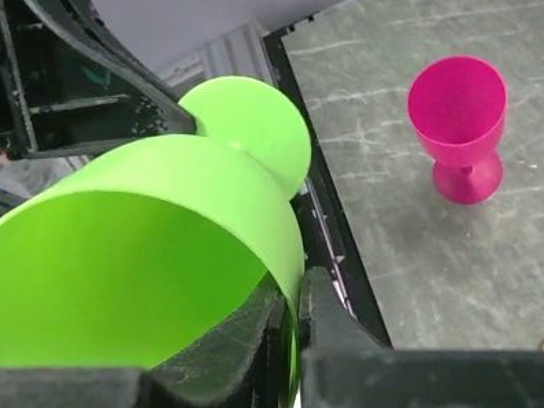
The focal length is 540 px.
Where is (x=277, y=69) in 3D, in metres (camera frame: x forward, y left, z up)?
(0.731, -0.008, 0.182)

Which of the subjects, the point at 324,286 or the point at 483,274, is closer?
the point at 324,286

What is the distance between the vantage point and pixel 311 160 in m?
0.661

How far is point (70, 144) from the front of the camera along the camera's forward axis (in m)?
0.272

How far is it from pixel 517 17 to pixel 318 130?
27.1cm

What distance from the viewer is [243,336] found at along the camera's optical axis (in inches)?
3.68

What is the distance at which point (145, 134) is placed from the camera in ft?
0.864

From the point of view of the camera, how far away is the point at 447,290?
1.802 feet

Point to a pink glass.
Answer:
(461, 111)

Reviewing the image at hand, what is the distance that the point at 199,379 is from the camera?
0.074m

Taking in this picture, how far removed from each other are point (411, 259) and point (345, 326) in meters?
0.500

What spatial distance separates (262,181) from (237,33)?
659mm

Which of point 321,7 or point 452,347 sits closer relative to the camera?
point 452,347

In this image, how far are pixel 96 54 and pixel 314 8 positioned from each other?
1.839 ft

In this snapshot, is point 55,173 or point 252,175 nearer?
point 252,175

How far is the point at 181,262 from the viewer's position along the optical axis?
0.190 m

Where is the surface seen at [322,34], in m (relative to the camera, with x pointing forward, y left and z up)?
(0.714, -0.068, 0.225)

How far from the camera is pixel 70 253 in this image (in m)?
0.164
